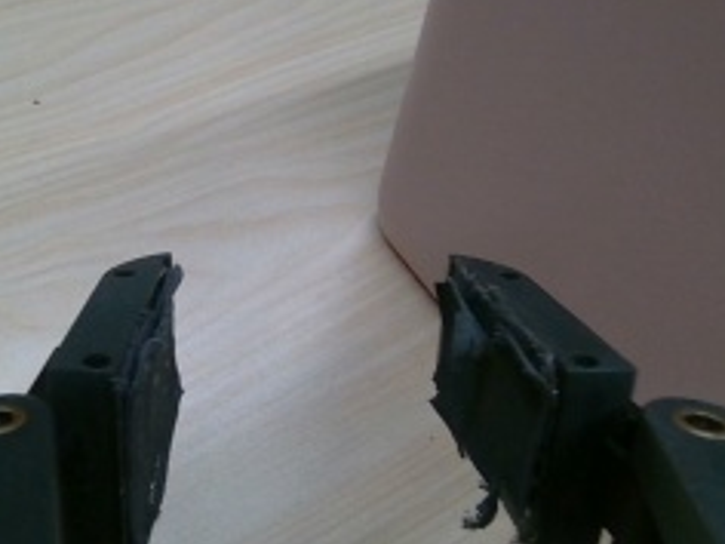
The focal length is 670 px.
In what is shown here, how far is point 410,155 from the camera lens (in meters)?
0.190

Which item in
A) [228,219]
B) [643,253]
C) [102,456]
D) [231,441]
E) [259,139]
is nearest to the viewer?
[102,456]

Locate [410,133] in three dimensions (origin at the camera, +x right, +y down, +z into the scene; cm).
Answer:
(1.2, -3.8, 18.7)

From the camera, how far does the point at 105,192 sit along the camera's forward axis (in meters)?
0.210

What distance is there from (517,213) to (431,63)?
4.3 cm

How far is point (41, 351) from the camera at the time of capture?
171 mm

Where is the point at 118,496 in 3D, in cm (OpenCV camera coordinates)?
(-2.8, 2.6, 7.4)

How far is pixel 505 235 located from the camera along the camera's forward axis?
172 mm

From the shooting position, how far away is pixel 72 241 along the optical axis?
195mm

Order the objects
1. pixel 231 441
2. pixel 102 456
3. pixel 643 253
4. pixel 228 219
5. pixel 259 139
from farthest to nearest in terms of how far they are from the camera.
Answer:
pixel 259 139 > pixel 228 219 > pixel 231 441 > pixel 643 253 > pixel 102 456

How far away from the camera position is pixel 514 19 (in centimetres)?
14.6

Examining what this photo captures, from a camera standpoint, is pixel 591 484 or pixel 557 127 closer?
pixel 591 484

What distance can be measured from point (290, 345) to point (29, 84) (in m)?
0.146

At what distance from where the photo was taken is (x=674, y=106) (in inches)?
4.98

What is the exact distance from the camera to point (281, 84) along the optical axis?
260 mm

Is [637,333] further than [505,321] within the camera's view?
Yes

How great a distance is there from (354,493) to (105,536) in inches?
3.88

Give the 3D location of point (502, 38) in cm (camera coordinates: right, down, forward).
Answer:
(2.9, -5.0, 15.1)

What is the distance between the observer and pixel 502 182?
6.53 inches

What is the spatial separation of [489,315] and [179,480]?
0.100 metres

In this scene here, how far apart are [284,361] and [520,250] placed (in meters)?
0.068

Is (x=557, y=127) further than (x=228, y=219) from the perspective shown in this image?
No
